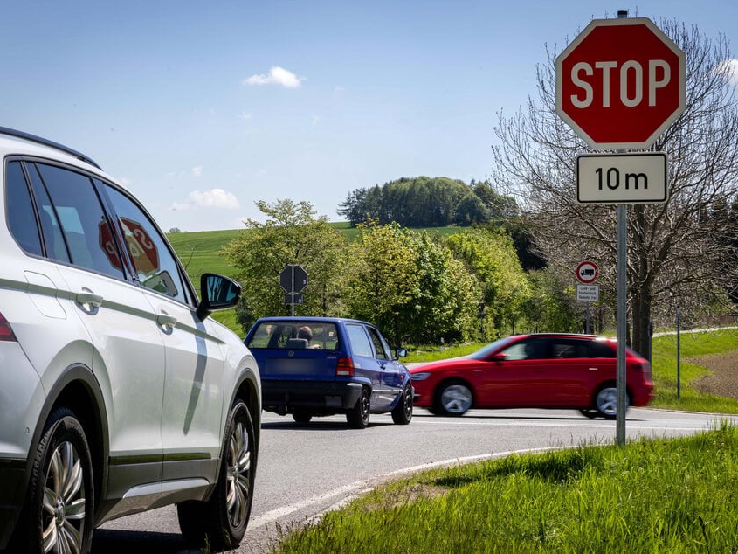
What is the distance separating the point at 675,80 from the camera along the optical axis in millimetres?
8245

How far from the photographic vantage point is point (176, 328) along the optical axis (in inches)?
202

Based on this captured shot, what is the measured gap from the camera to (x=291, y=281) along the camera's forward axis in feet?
88.2

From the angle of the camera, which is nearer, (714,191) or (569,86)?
(569,86)

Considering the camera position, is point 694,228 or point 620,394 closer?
point 620,394

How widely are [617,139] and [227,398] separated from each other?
13.4ft

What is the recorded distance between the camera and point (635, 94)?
8.26 metres

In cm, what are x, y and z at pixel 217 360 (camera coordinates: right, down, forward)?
(-81, 45, 566)

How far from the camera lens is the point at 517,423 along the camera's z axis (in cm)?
1671

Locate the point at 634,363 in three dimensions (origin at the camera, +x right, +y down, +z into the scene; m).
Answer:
(4.76, 1.54, 19.05)

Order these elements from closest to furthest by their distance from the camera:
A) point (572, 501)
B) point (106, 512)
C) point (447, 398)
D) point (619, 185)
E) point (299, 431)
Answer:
point (106, 512)
point (572, 501)
point (619, 185)
point (299, 431)
point (447, 398)

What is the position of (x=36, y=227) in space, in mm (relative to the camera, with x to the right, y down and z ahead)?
(-1225, -182, 3882)

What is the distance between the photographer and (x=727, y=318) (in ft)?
101

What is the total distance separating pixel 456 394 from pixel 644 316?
10.9 meters

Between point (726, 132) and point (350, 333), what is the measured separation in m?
15.7

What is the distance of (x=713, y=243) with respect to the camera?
27911 mm

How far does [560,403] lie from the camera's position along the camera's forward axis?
61.0 ft

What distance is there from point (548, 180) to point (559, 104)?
20645 millimetres

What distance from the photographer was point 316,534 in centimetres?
477

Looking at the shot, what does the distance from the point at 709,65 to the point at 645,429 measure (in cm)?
1545

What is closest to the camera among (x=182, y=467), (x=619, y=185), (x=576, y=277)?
(x=182, y=467)

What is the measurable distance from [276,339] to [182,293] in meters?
9.53
